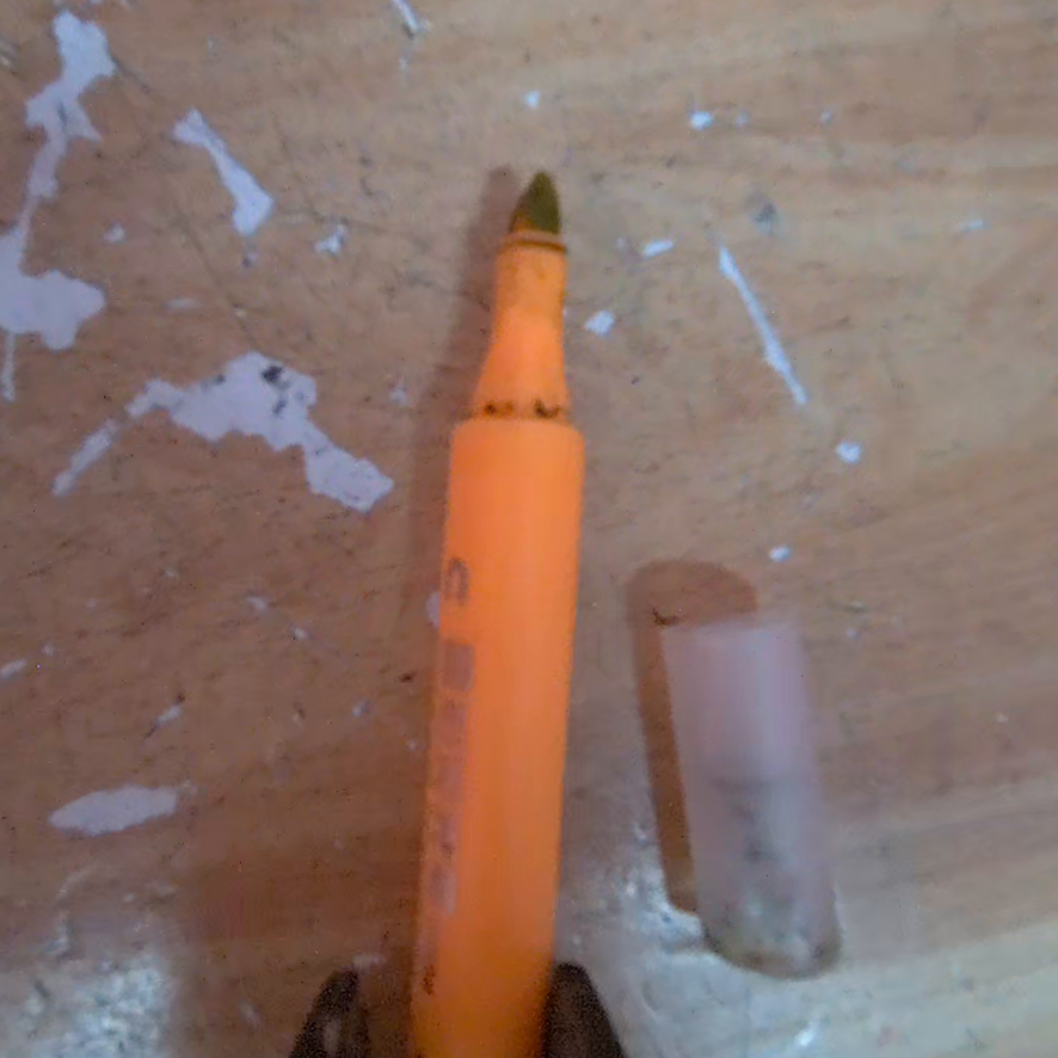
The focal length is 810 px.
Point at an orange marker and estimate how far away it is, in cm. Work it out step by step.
Position in the image: (517, 450)
Edge pixels: (431, 733), (565, 742)
Size in pixels = sqrt((565 - 431)^2 + (742 - 733)^2) = 134 px
Actual size: about 1.4 cm
Depth = focal length * actual size / size in pixels = 810 * 1.4 / 134 = 8.5 cm
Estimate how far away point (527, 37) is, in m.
0.098
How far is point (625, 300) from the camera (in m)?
0.099
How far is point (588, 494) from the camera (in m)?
0.099
